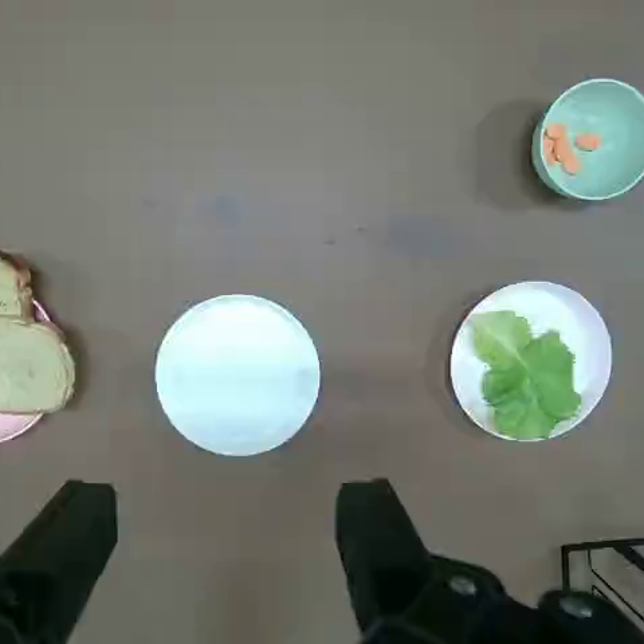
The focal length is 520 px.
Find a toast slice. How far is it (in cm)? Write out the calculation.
Pixel: (10, 365)
Opposite edges: (4, 317), (4, 412)
Size in pixels = 412 - 317 = 95 px
Physical size ≈ 10.5 cm
Distance from the camera = focal length * physical size / size in pixels = 520 * 10.5 / 95 = 57.5 cm
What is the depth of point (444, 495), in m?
0.621
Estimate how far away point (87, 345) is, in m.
0.600
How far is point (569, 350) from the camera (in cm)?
59.5
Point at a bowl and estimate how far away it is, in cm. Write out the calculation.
Pixel: (605, 108)
Opposite edges: (556, 101), (636, 181)
Size in pixels = sqrt((636 - 556)^2 + (181 - 101)^2) = 113 px
Physical size ≈ 12.0 cm
Distance from the camera = focal length * physical size / size in pixels = 520 * 12.0 / 113 = 55.2 cm
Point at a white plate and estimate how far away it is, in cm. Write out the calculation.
Pixel: (236, 369)
Opposite edges: (156, 375), (319, 375)
Size in pixels = 319 - 156 = 163 px
Physical size ≈ 18.4 cm
Distance from the camera = focal length * physical size / size in pixels = 520 * 18.4 / 163 = 58.7 cm
